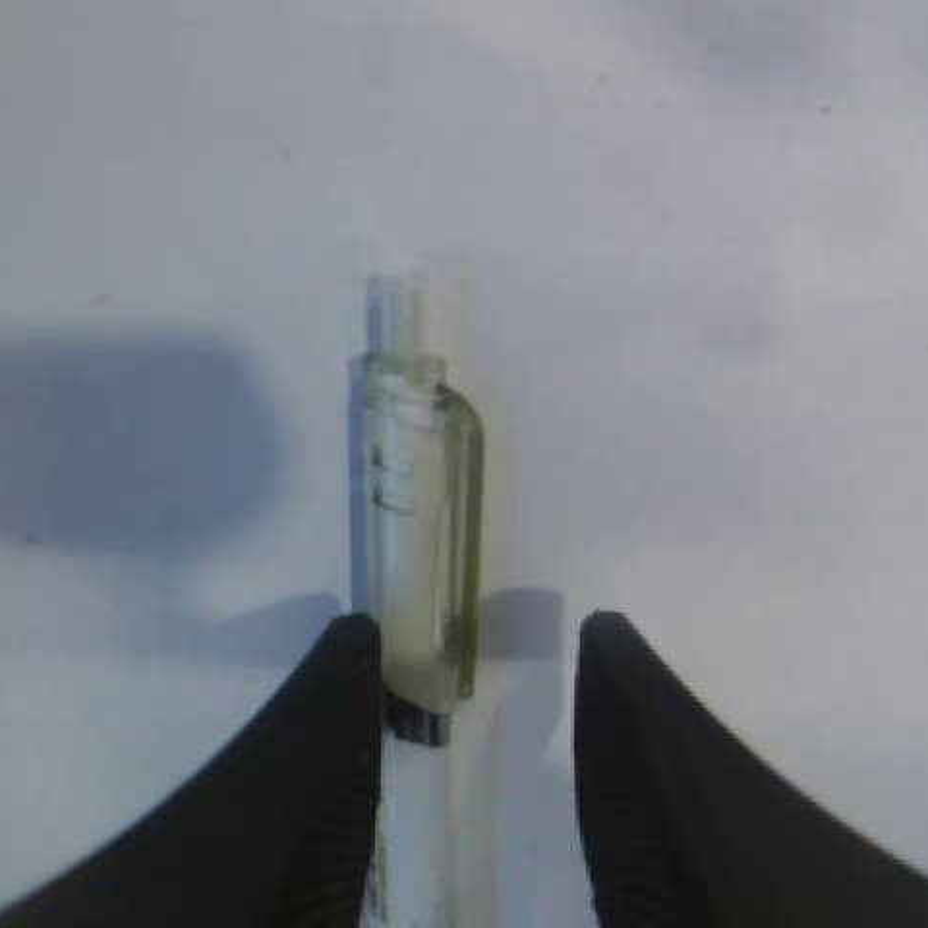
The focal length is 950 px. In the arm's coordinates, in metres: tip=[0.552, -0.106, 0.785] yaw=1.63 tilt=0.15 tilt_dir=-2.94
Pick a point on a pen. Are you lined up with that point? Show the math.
Pen: at (414, 542)
Spot straight below the gripper: (479, 653)
Offset right in the image ≈ -0.009 m
Offset up in the image ≈ 0.017 m
Image right, in the arm's axes = (cos(yaw), sin(yaw)) = (cos(1.63), sin(1.63)) = (-0.059, 0.998)
Image up, in the arm's axes = (-sin(yaw), cos(yaw)) = (-0.998, -0.059)
Move = offset right · image right + offset up · image up = -0.009 · (-0.059, 0.998) + 0.017 · (-0.998, -0.059) = (-0.016, -0.010) m
Goal = tip + move = (0.552, -0.106) + (-0.016, -0.010) = (0.536, -0.116) m
Length of the move = √((-0.016)² + (-0.010)²) = 0.019 m
Lined up (within 0.02 m)? 0.019 < 0.02, so yes
